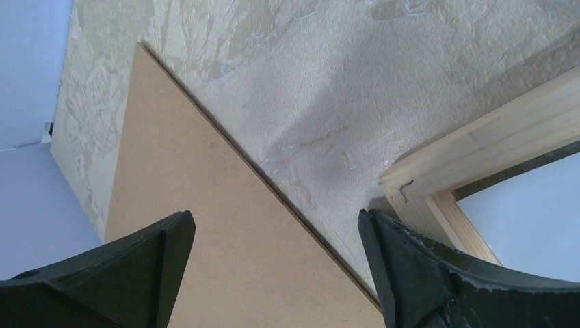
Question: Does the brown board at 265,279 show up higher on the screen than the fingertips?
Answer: no

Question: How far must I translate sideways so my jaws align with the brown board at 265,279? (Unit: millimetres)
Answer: 14 to the left

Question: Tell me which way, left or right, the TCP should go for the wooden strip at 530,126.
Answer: right

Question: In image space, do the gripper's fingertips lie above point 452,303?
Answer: yes

